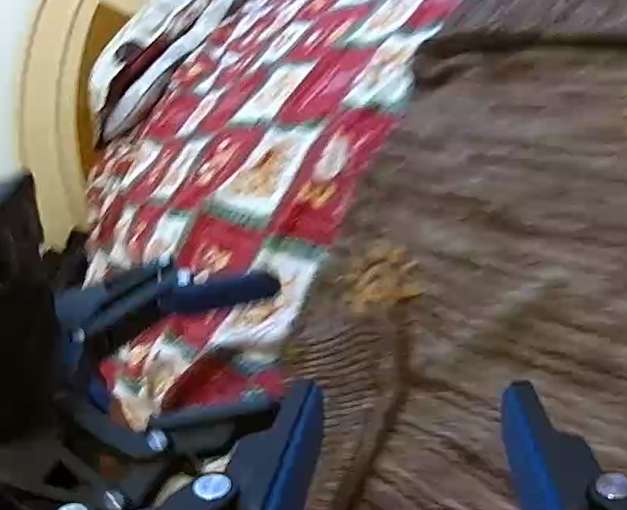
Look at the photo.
### What's the depth of the round headboard at (51, 67) in this frame? [centimetres] A rough figure will do. Just the number.
119

### What's the depth of point (23, 445) in this frame? [centimetres] A rough figure will do. Just the number.
11

### What's the depth of point (283, 162) in this frame? [centimetres] A rough figure will do. Just the number.
36

### What's the depth of point (110, 104) in this frame? [centimetres] A rough figure will do. Just the number.
100

### What's the depth of point (219, 94) in this frame? [centimetres] A rough figure will do. Just the number.
58

### What's the depth of point (187, 455) in this frame? [centimetres] A rough figure will do. Just the number.
13

